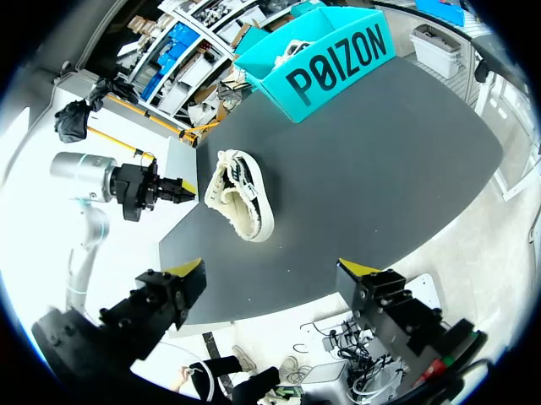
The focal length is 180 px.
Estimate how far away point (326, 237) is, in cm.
30.4
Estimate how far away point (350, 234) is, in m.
0.28
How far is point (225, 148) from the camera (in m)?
0.57
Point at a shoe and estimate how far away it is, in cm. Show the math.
Pixel: (237, 193)
Endpoints: (206, 205), (265, 189)
Apparent size = sqrt((265 - 206)**2 + (205 - 189)**2) = 61 px
Actual size ~ 13.3 cm
Distance from the camera = focal length * actual size / apparent size = 180 * 13.3 / 61 = 39.2 cm
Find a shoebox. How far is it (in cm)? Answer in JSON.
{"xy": [330, 71], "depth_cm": 30.7}
